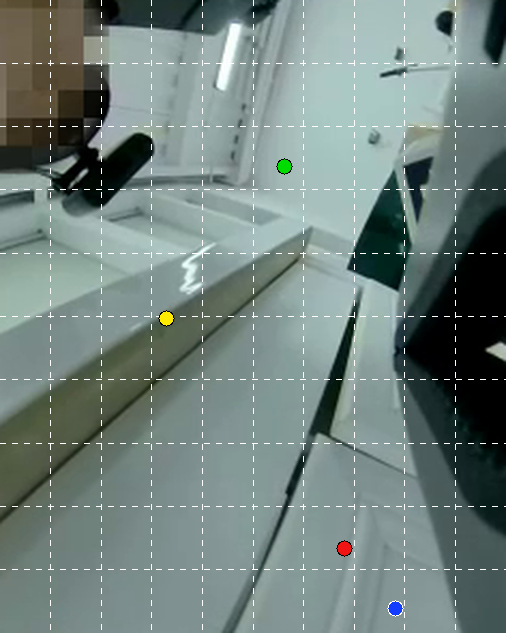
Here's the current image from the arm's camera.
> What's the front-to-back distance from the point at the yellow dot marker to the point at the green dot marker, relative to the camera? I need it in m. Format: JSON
{"result_m": 3.819}
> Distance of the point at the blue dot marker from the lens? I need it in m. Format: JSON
{"result_m": 0.095}
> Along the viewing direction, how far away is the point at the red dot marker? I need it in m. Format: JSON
{"result_m": 0.113}
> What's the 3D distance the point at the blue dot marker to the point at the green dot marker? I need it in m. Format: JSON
{"result_m": 4.397}
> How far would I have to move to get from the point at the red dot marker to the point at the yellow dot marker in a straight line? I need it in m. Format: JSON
{"result_m": 0.134}
